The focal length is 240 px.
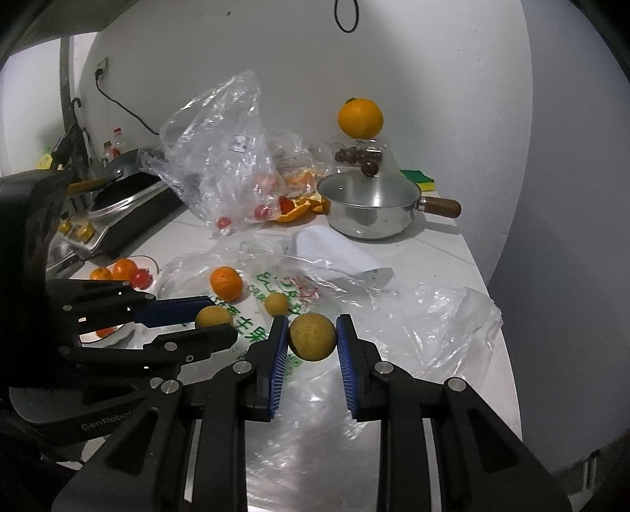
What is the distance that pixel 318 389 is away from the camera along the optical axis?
181mm

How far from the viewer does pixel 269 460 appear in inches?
5.20

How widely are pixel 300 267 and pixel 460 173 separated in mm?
557

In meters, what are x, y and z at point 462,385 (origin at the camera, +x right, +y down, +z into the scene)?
(0.051, 0.043, 0.061)

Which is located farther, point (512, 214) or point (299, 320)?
point (512, 214)

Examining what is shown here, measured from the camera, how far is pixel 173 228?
45.7 cm

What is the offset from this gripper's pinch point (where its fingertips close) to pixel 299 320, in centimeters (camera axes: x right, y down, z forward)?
(-0.7, -0.5, -1.3)

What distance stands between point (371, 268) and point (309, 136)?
1.594ft

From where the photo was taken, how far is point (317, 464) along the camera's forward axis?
0.421 ft

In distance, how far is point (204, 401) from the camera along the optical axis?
0.063 m

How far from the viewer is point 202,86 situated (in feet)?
1.771

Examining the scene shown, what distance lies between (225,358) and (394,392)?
19.6cm

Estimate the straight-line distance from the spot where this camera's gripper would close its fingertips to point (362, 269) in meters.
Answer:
0.109

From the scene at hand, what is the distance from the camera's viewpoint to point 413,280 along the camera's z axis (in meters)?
0.285

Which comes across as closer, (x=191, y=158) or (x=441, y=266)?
(x=441, y=266)

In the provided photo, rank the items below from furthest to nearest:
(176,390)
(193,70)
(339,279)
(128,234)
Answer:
(193,70), (128,234), (339,279), (176,390)

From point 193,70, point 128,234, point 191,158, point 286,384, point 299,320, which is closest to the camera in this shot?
point 299,320

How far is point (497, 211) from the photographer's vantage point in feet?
1.823

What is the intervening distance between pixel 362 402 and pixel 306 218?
0.387 metres

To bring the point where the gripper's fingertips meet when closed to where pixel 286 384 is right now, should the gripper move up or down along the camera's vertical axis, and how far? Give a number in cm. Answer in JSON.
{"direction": "down", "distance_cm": 7.1}

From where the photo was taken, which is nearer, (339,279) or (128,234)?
(339,279)

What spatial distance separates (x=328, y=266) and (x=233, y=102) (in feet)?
1.086

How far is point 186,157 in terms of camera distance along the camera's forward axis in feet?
1.183

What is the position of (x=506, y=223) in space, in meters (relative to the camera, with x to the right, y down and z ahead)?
(0.602, -0.103, 0.563)

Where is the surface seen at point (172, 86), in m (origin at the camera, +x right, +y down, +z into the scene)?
(-0.449, -0.553, 0.543)

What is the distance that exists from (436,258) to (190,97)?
2.571 feet

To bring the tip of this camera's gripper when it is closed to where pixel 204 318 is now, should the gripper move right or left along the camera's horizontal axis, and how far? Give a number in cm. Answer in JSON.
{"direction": "left", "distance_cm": 7.3}
